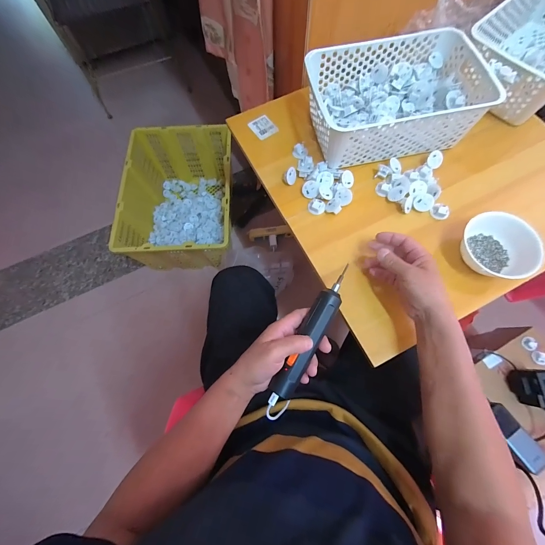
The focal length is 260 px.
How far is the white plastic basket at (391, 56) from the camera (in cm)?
51.9
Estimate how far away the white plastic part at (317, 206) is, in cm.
50.8
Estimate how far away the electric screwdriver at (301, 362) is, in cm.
38.0
